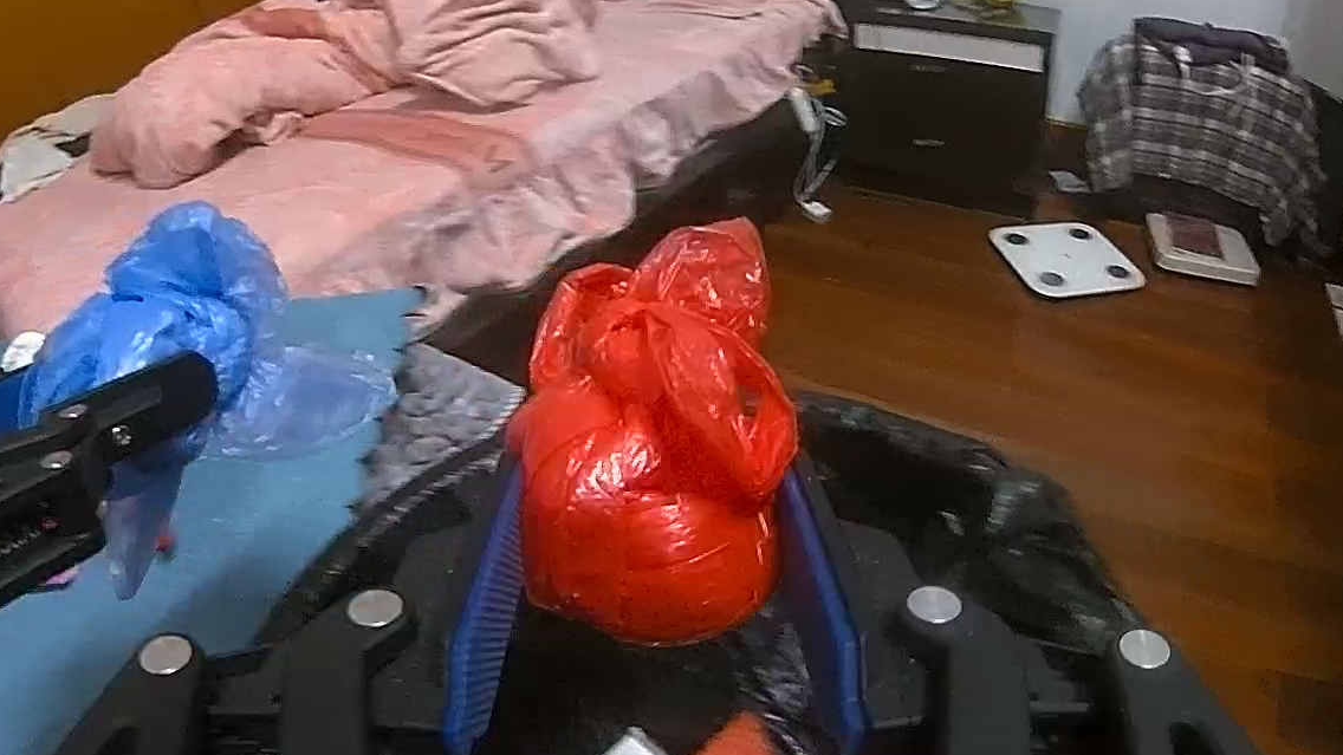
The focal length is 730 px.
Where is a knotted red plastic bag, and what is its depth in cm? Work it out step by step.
Pixel: (654, 429)
Opposite edges: (518, 452), (794, 421)
Apparent size = √((794 − 518)² + (452 − 421)²) = 278 px
True size ≈ 4.6 cm
Distance from the camera = focal length × true size ÷ apparent size = 730 × 4.6 ÷ 278 = 12.1 cm
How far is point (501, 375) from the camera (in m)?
1.029
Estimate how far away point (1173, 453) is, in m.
0.921
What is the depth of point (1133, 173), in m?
1.445
